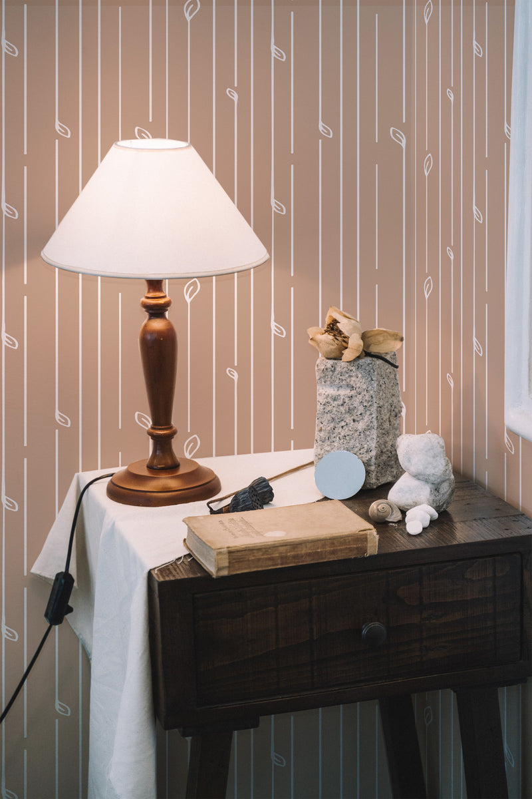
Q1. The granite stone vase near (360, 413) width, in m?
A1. about 0.099 m

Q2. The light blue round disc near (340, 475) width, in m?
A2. about 0.054 m

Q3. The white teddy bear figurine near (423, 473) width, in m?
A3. about 0.056 m

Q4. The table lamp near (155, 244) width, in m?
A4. about 0.238 m

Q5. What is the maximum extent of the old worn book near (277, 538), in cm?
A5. about 18.7 cm

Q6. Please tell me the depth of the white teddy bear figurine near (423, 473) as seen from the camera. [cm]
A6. about 128.3 cm

